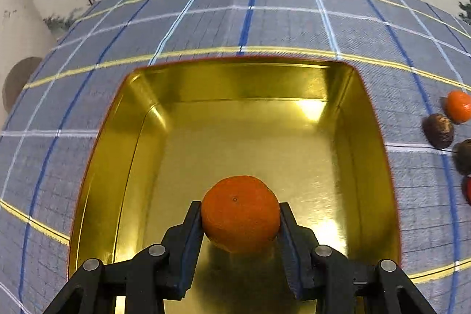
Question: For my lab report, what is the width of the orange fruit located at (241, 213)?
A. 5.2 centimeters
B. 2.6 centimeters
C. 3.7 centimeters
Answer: C

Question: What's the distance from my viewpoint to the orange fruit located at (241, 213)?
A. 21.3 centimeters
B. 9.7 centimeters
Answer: B

